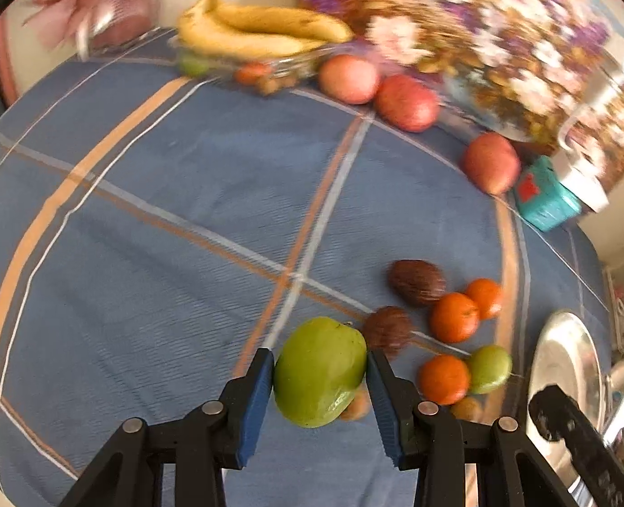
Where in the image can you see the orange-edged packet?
I don't see an orange-edged packet.
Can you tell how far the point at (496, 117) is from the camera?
roughly 11.5 inches
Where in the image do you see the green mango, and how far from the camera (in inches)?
(319, 373), 3.7 inches
